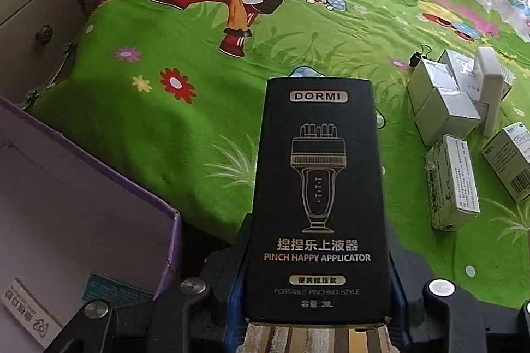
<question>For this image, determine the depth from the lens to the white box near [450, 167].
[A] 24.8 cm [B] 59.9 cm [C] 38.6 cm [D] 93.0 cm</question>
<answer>[A] 24.8 cm</answer>
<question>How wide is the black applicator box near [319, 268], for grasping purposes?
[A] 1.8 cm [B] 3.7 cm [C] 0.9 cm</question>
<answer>[B] 3.7 cm</answer>
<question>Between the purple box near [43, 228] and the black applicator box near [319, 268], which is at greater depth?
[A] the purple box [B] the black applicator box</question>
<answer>[A] the purple box</answer>
